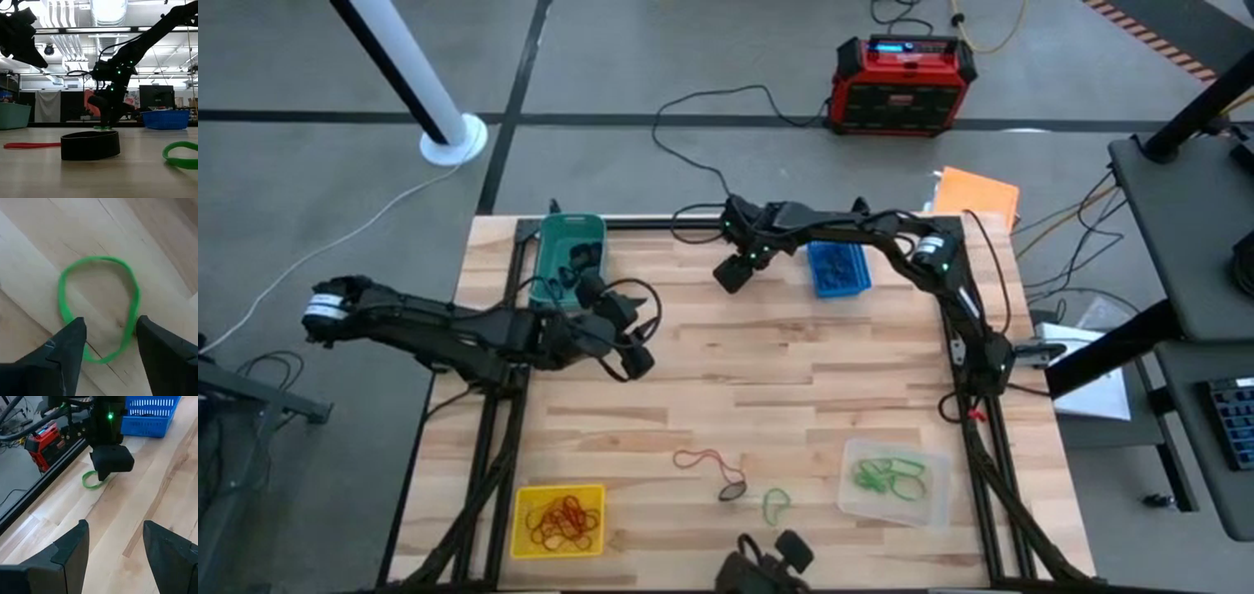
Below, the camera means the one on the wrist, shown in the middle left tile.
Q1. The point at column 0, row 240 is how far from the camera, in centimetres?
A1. 10.8 centimetres

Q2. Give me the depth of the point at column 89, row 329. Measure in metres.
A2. 0.106 metres

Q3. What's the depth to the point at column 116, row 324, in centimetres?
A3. 10.5 centimetres

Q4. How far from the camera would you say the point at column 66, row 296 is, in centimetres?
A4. 10.7 centimetres

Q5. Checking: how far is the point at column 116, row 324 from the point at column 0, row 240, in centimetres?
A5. 8.7 centimetres

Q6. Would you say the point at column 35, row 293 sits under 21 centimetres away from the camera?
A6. Yep

